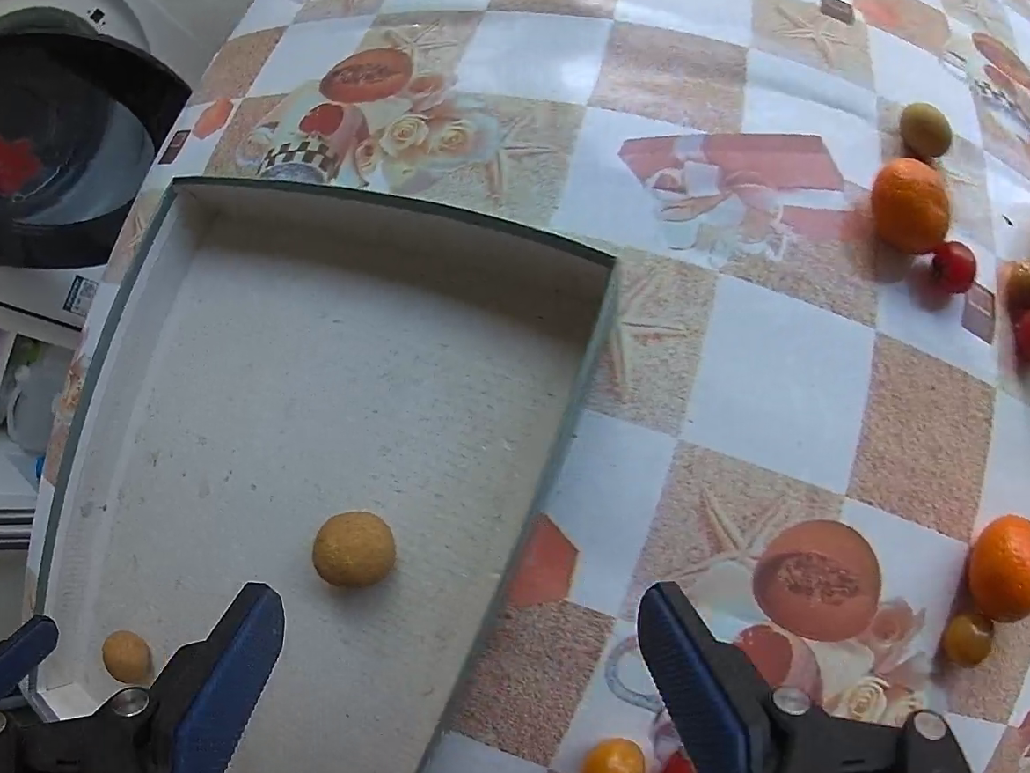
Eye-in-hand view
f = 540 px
Question: Looking at the tan round fruit at (352,553), how wide is it?
Answer: approx. 1.1 inches

Question: What's the range from the camera to the yellow cherry tomato at (616,767)?
Answer: approx. 5.9 inches

